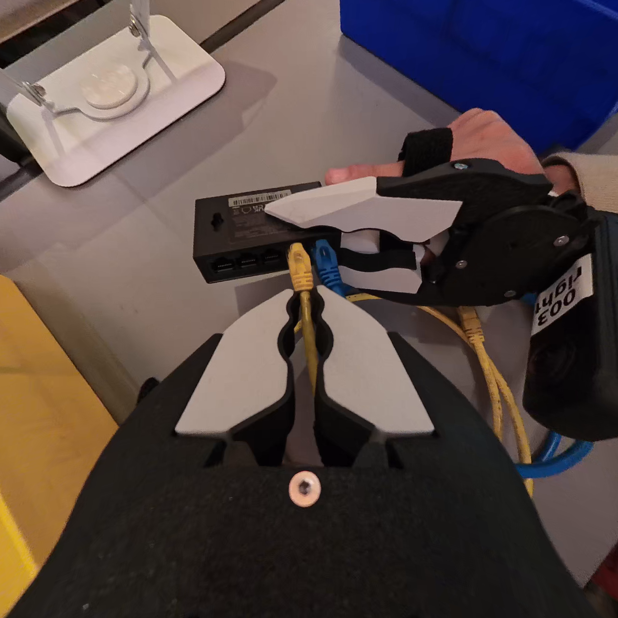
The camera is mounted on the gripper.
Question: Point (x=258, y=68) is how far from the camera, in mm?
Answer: 301 mm, roughly.

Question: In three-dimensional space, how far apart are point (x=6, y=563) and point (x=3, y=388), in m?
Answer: About 0.152 m, straight-line.

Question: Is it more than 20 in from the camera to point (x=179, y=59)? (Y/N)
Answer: N

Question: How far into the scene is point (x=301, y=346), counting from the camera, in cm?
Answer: It's 22.1 cm away.

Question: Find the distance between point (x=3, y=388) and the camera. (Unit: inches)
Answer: Maybe 6.0 in.

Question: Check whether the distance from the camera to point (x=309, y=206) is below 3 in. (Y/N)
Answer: N

